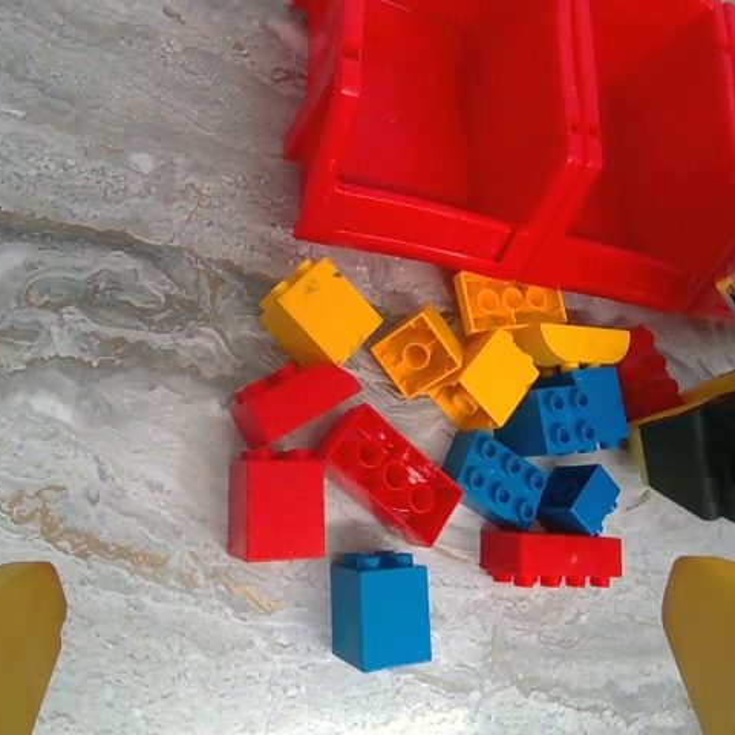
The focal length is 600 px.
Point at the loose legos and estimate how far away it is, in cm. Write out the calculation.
Position in the image: (467, 444)
Opposite edges: (448, 448), (538, 510)
Size in the image = √((538 - 448)² + (510 - 448)²) = 109 px
Real size ≈ 5.2 cm
Distance = focal length × real size / size in the image = 600 × 5.2 / 109 = 28.6 cm
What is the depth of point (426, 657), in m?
0.245
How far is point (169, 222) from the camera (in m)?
0.269
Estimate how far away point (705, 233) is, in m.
0.336
